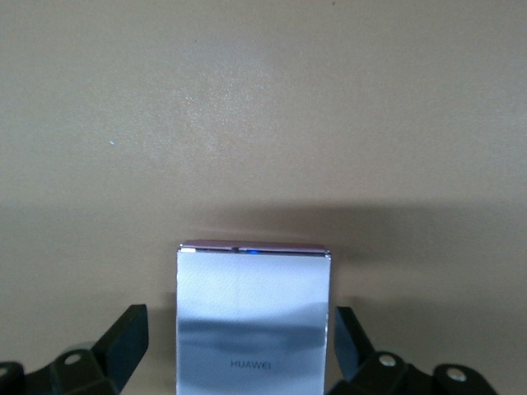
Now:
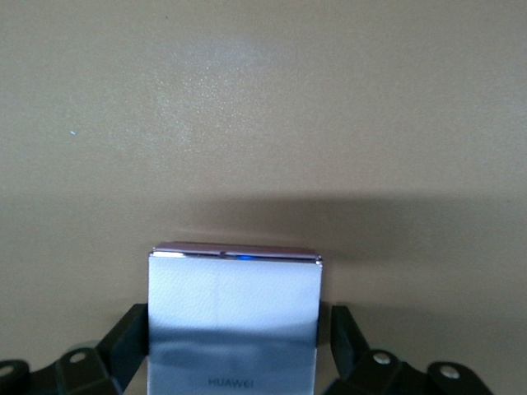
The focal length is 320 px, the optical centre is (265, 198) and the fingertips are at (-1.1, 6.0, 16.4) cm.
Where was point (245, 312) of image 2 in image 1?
[263, 300]
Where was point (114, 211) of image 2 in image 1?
[147, 212]
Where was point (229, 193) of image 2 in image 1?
[250, 196]
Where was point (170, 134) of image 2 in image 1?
[198, 143]
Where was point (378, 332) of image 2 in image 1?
[383, 324]
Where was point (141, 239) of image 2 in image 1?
[171, 237]
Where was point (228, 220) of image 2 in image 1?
[249, 220]
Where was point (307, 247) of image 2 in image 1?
[317, 243]
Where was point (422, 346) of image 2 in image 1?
[426, 337]
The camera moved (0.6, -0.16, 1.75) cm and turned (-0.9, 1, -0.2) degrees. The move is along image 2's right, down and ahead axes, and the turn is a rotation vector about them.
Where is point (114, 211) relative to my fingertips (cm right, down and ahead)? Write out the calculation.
Same point in image 1: (147, 212)
Lens distortion: small
With the camera's turn undone = (147, 212) rotated by (0.9, -1, 0.2) degrees = (141, 207)
Disparity in x = 141 - 114 = 27 px
Pixels from centre = 141 - 265 = -124 px
Depth = (focal length × move right - pixels from centre × move ahead) / disparity = (320 × 0.6 - (-124) × 1.75) / 27 = (192 - (-217)) / 27 = 409 / 27 = 15.1 cm
Right of the camera = (x - centre x) × depth / focal length = (114 - 265) × 15.1 / 320 = -7.1 cm
Down from the camera = (y - centre y) × depth / focal length = (211 - 198) × 15.1 / 320 = 0.6 cm
From the fingertips = (right, down, depth) - fingertips = (-7.1, 0.6, 15.1) - (-1.1, 6.0, 16.4) = (-6.0, -5.4, -1.3) cm
Would closing now pinch that exact spot? no
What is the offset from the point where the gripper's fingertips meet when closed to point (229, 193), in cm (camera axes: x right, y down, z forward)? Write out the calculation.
Same point in image 1: (250, 196)
Lens distortion: small
With the camera's turn undone = (250, 196) rotated by (0.9, -1, 0.2) degrees = (244, 191)
Disparity in x = 244 - 229 = 15 px
Pixels from centre = 244 - 265 = -21 px
Depth = (focal length × move right - pixels from centre × move ahead) / disparity = (320 × 0.6 - (-21) × 1.75) / 15 = (192 - (-36.75)) / 15 = 228.75 / 15 = 15.2 cm
Right of the camera = (x - centre x) × depth / focal length = (229 - 265) × 15.2 / 320 = -1.7 cm
Down from the camera = (y - centre y) × depth / focal length = (193 - 198) × 15.2 / 320 = -0.2 cm
From the fingertips = (right, down, depth) - fingertips = (-1.7, -0.2, 15.2) - (-1.1, 6.0, 16.4) = (-0.6, -6.2, -1.2) cm
Would closing now pinch that exact spot? no
